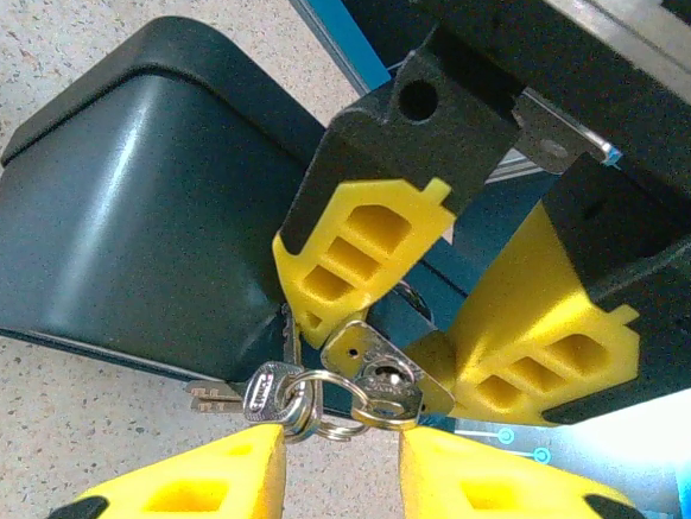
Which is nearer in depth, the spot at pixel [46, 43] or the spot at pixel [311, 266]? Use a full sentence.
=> Out of the spot at pixel [46, 43] and the spot at pixel [311, 266], closest to the camera is the spot at pixel [311, 266].
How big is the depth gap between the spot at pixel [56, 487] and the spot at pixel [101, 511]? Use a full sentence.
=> The extra depth of the spot at pixel [56, 487] over the spot at pixel [101, 511] is 16.3 cm.
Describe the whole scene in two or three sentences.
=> Yellow and black gripper fingers are at a metal lock plate, with a bunch of keys hanging from a ring beside it. A dark, smooth box with rounded edges is on the left, over a pale speckled surface. More yellow fingertips show along the bottom edge, and there is a bright glare at the lower right.
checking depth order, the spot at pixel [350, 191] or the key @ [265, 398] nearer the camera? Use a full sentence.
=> The nearer to the camera, of the spot at pixel [350, 191] and the key @ [265, 398], is the spot at pixel [350, 191].
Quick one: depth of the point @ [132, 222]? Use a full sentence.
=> Seen from the camera, the point @ [132, 222] lies at a depth of 9.8 cm.
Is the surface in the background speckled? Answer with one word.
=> Yes
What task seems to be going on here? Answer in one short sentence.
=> The gripper seems to be handling a lock with keys attached.
